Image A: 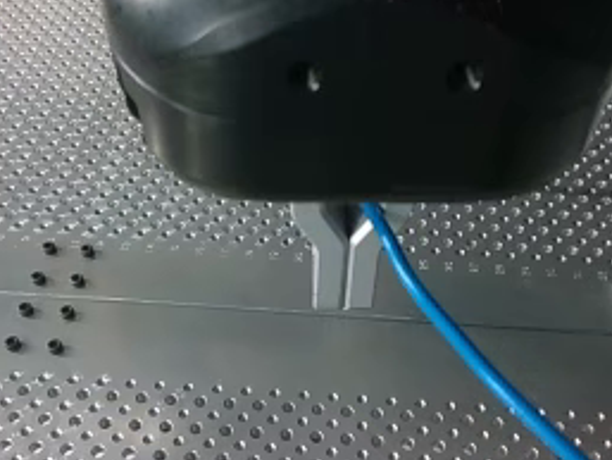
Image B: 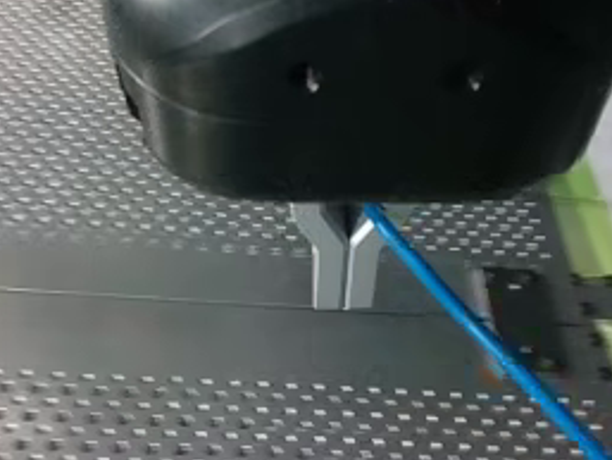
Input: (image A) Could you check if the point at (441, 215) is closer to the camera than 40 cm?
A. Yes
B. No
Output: B. No
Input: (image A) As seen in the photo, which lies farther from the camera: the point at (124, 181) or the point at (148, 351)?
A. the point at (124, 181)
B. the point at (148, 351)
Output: A. the point at (124, 181)
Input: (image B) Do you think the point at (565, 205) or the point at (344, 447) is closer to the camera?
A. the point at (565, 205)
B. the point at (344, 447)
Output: B. the point at (344, 447)
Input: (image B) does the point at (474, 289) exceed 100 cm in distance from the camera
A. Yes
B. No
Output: B. No
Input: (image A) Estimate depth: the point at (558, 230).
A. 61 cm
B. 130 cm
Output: A. 61 cm
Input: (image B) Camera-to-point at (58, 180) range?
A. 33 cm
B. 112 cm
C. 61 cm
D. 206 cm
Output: C. 61 cm
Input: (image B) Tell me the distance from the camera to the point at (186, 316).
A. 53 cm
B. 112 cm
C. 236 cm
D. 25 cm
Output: A. 53 cm
